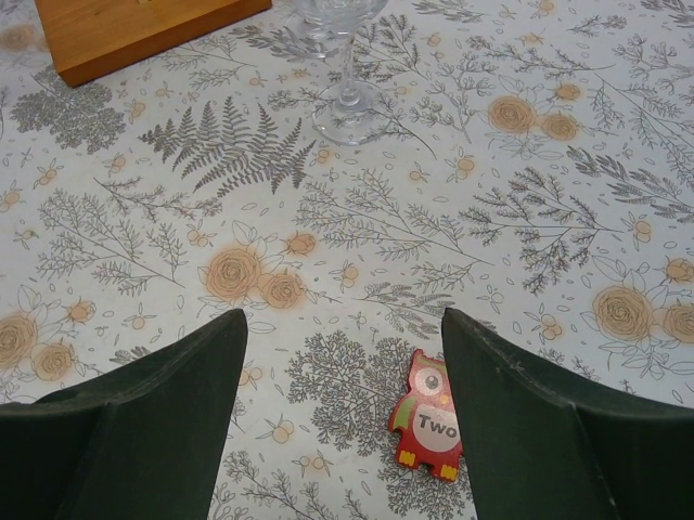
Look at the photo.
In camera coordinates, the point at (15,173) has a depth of 0.369 m.
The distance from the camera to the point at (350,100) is 0.362 m.
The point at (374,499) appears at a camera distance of 0.259 m.
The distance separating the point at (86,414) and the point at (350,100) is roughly 0.345 m.
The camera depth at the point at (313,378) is 0.289 m.
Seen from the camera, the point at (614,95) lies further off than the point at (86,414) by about 0.300 m.
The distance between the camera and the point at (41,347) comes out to 0.309 m.
